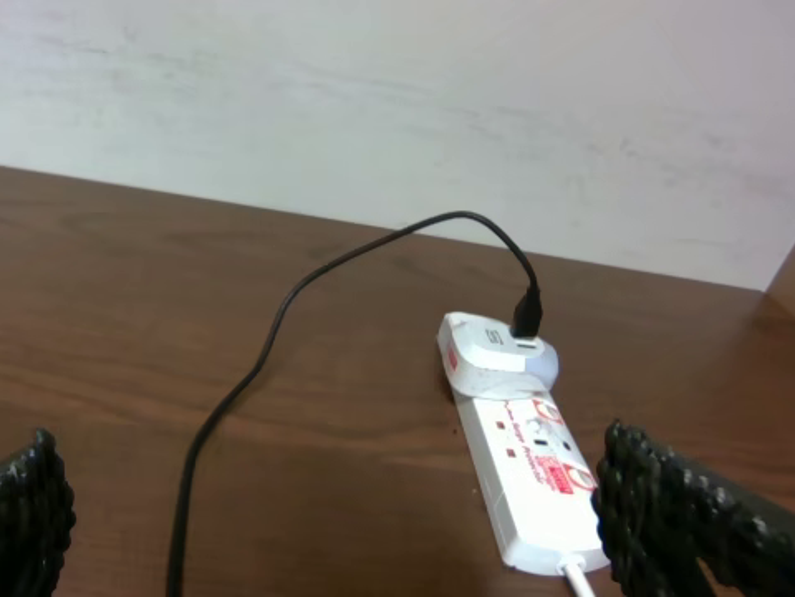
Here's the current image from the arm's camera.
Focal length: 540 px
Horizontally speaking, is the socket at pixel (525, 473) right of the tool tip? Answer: Yes
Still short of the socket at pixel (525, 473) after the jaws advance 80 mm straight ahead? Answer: Yes
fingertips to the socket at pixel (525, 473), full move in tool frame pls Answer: Right 110 mm / down 138 mm / forward 155 mm
